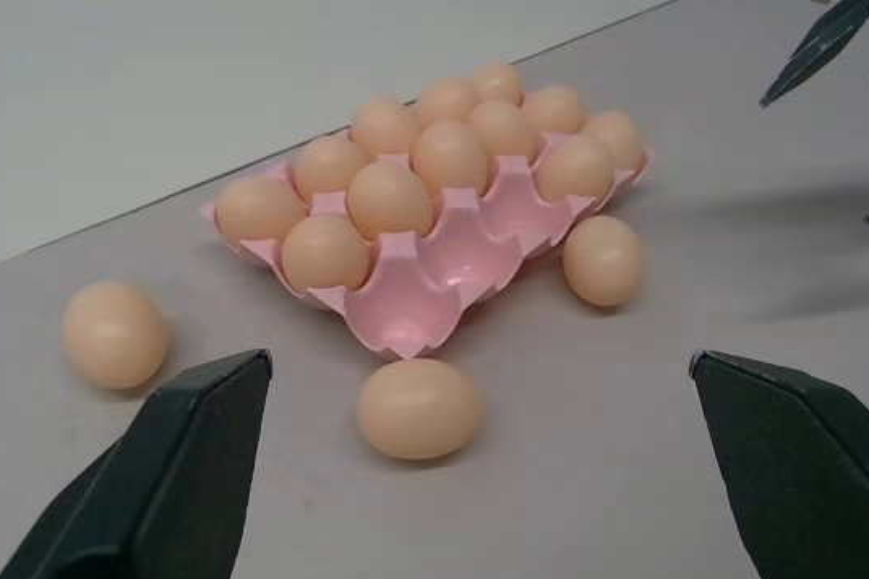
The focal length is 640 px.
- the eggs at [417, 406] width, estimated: 5 cm.
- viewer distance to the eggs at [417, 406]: 22 cm.
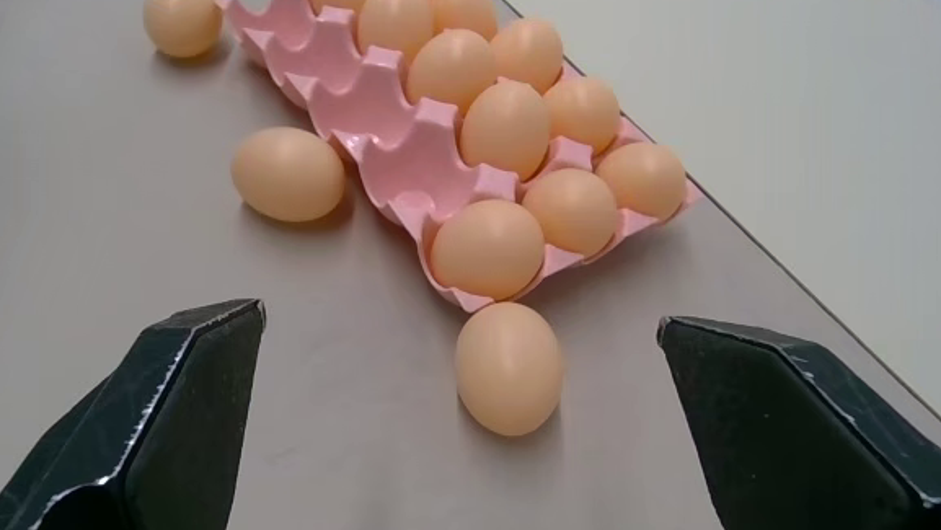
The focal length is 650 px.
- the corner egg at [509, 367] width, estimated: 4 cm.
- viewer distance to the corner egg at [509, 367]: 21 cm.
